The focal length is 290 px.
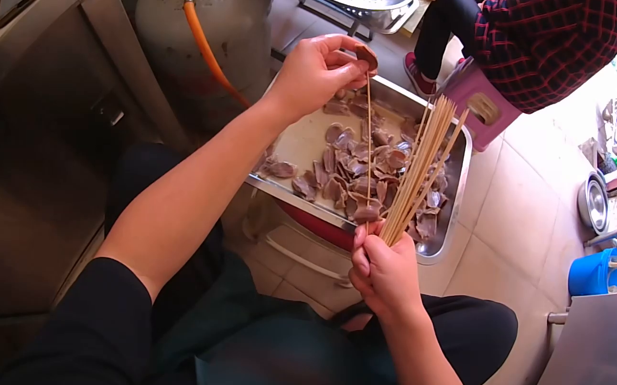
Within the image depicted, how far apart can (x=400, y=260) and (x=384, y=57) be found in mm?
1068

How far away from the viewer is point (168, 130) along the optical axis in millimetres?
576

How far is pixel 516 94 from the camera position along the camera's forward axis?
0.633 meters

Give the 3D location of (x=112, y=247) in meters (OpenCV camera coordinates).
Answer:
(-0.207, 0.064, 0.260)

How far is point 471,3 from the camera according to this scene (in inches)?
25.87

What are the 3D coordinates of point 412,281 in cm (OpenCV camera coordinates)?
(12.1, 10.5, 31.4)

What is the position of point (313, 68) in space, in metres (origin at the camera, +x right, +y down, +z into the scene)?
(0.006, -0.138, 0.307)

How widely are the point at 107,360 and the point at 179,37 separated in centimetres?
52.7

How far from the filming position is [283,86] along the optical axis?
30.5 cm

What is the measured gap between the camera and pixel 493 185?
3.567 feet

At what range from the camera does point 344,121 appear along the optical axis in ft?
1.575

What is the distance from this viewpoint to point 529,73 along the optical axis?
556 millimetres

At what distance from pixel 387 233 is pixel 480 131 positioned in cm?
80.7

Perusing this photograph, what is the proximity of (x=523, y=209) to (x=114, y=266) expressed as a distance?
1.463 metres

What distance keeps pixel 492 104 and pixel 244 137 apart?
88.3cm

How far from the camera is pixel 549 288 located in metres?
1.004

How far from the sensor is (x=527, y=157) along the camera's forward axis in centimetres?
120.4
